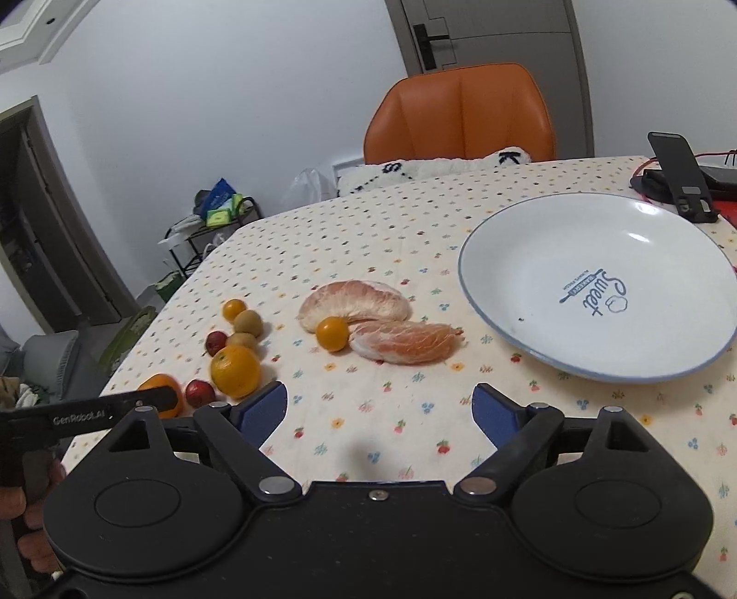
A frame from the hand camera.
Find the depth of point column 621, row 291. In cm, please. 20.1 centimetres
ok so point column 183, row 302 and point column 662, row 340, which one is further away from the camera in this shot Point column 183, row 302
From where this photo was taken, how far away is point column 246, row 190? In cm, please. 180.4 centimetres
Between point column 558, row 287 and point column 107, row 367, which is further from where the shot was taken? Point column 107, row 367
